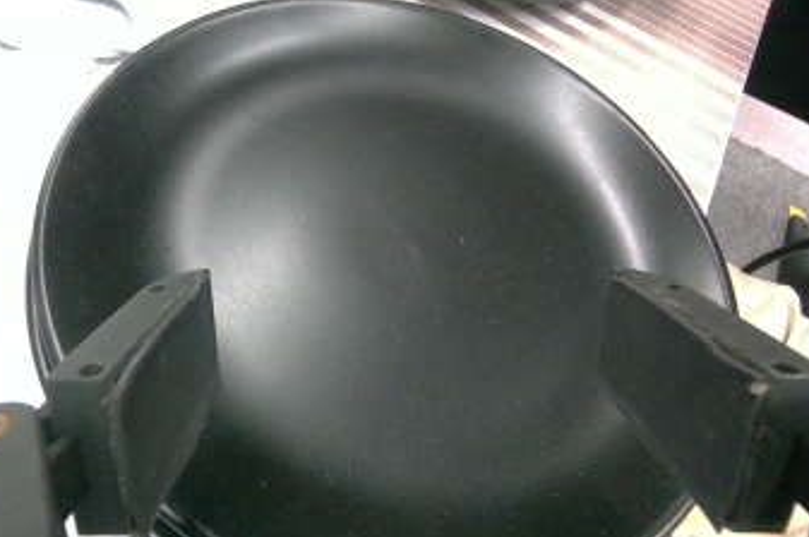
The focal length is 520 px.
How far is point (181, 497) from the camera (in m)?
0.097
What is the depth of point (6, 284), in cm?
16.0
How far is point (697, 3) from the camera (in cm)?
34.7
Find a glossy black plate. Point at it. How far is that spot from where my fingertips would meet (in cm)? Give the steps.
Where the fingertips would meet: pixel (402, 300), depth ≈ 11.4 cm
Glossy black plate: pixel (337, 149), depth ≈ 19.0 cm
Ahead = object depth − fingertip depth = 19.0 − 11.4 = 7.6 cm
Right of the fingertips ≈ -1.7 cm
Down from the fingertips ≈ -5.0 cm
Distance = √(ahead² + right² + down²) = √(7.6² + (-1.7)² + (-5.0)²) = 9.3 cm
